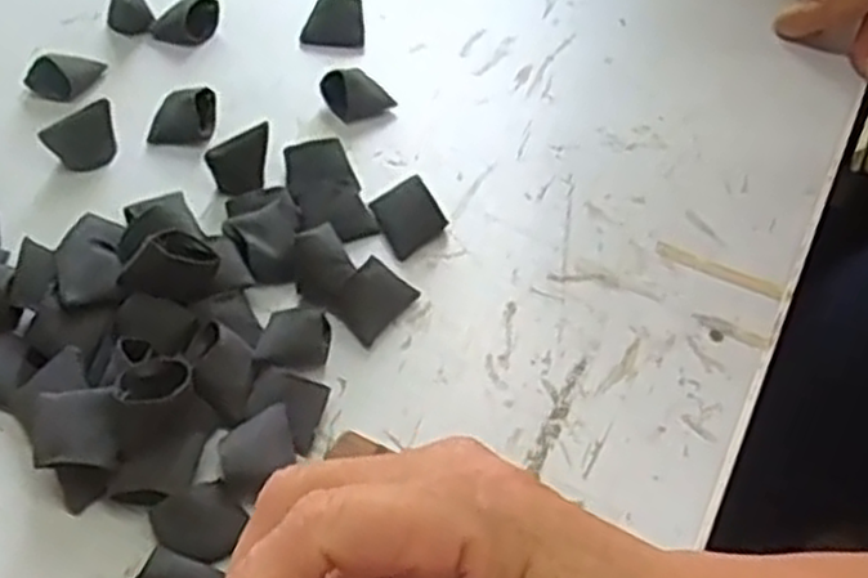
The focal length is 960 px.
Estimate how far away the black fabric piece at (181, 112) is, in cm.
60.4
